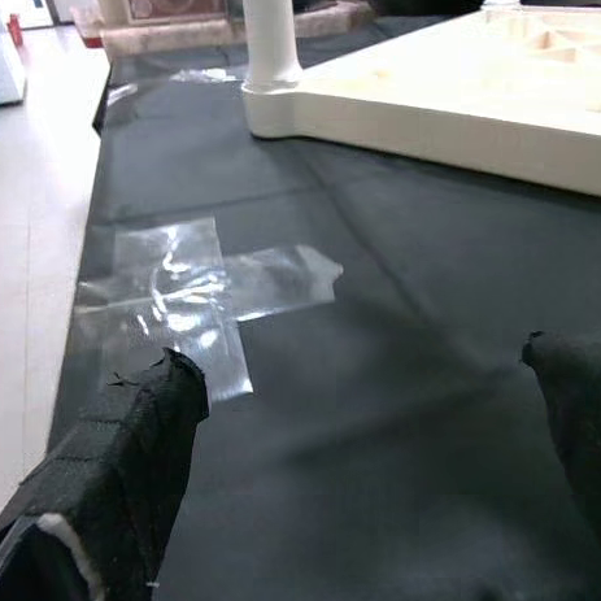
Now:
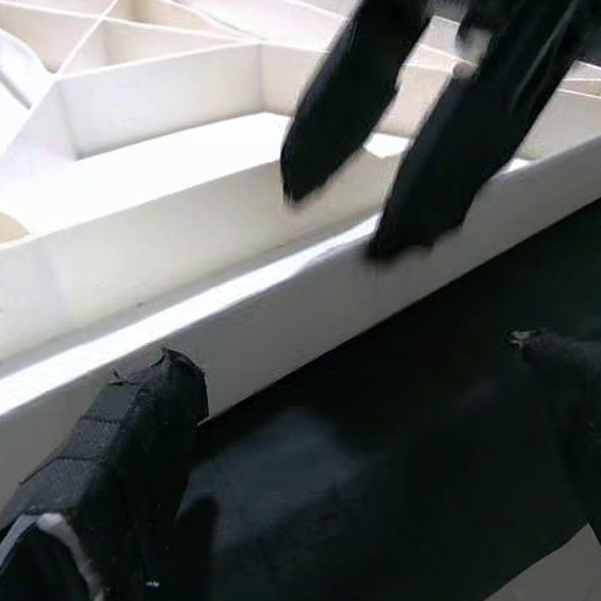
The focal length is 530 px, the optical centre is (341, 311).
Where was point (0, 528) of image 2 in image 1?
on the gripper
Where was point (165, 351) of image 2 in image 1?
on the gripper
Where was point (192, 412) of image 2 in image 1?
on the gripper
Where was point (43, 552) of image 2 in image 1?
on the gripper
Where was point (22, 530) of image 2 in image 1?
on the gripper
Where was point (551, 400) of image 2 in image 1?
on the gripper
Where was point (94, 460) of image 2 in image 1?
on the gripper
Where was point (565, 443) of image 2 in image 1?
on the gripper
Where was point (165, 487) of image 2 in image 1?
on the gripper
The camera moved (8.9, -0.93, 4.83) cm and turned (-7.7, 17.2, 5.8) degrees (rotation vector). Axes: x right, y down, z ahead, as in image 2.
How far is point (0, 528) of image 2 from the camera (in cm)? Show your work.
In image 1: it moves with the camera, so can't triangulate
Depth by eye ~ 5.9 cm
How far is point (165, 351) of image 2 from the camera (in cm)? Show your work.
In image 1: it moves with the camera, so can't triangulate
Depth by eye ~ 9.7 cm
